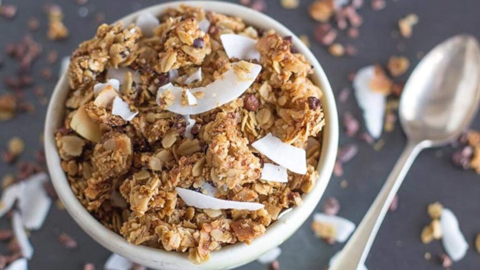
### What depth does the camera see the coconut flake at (x=215, y=90) at? Report lengths in cm.
39.6

### Quick one: depth of pixel (x=199, y=133)? Report lengths in cm.
39.5

### Is pixel (x=13, y=46) less than 40 centimetres from the camera?
No.

### If you stretched a string from pixel (x=199, y=133) straight to the coconut flake at (x=215, y=90), how long would it be? Report lengths in cm.
1.8

### Pixel (x=176, y=113) is how far from pixel (x=13, y=46)? Report lengths in cm.
14.7

